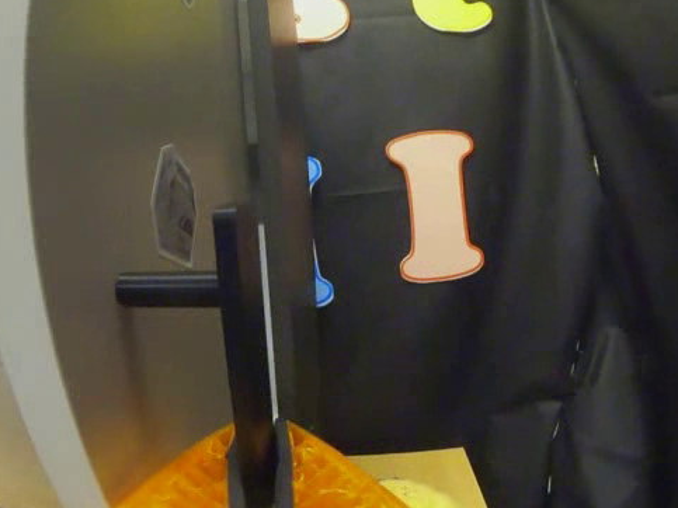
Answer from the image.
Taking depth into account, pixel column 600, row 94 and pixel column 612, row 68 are 5.5 cm apart.
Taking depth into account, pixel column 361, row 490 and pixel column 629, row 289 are 66.2 cm apart.
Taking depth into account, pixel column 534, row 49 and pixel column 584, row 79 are 9.8 cm apart.
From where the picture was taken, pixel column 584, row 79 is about 58.9 cm away.
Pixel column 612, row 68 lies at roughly 54.5 cm from the camera.
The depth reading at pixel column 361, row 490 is 10.9 cm.
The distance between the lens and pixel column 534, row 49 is 61.5 cm.
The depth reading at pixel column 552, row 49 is 60.8 cm.
